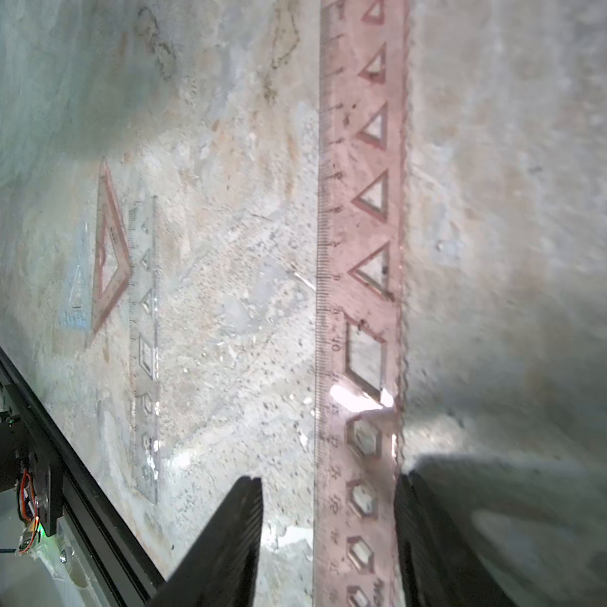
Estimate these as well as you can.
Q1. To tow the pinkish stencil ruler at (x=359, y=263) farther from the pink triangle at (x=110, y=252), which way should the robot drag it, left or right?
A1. right

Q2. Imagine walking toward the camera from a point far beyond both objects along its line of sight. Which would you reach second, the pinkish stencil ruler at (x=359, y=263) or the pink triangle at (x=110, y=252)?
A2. the pinkish stencil ruler

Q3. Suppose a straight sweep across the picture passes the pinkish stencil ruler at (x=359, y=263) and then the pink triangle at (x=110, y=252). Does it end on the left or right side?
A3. left

